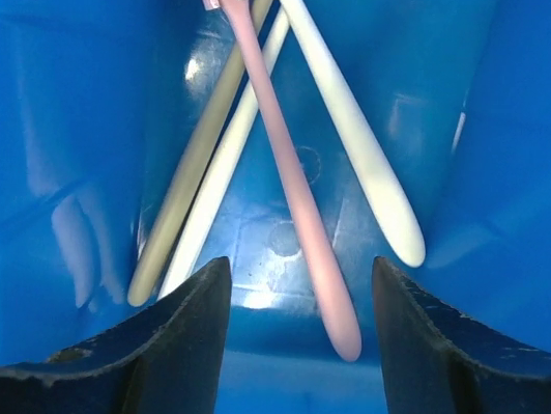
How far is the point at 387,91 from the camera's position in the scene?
0.18 meters

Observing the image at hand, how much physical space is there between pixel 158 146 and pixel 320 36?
74mm

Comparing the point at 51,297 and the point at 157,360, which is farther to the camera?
the point at 51,297

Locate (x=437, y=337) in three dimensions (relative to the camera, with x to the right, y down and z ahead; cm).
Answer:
(3.0, 2.4, 8.0)

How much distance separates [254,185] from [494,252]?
0.10 metres

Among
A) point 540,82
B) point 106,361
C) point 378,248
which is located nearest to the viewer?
point 106,361

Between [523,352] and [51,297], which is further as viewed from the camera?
[51,297]

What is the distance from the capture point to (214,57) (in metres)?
0.17

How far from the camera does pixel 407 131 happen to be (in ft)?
0.60

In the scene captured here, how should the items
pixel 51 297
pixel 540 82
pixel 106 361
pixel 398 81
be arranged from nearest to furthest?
1. pixel 106 361
2. pixel 51 297
3. pixel 540 82
4. pixel 398 81

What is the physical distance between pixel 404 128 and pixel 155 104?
9.9 cm

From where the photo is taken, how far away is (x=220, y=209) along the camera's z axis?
0.623 ft

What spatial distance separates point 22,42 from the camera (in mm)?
80

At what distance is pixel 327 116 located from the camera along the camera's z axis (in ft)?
0.59

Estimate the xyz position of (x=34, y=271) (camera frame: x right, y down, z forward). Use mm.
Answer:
(-50, 14, 97)

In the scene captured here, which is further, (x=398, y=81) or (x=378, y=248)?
(x=378, y=248)

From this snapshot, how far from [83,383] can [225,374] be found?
6.18 inches

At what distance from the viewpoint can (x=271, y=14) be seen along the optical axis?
16.0 cm

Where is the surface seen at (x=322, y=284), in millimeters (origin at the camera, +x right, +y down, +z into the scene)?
(20, 33, 186)

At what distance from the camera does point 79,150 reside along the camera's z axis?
11.2 centimetres

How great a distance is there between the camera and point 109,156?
5.30 inches

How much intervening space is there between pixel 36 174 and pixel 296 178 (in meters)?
0.09

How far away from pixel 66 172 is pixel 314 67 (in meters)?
0.10
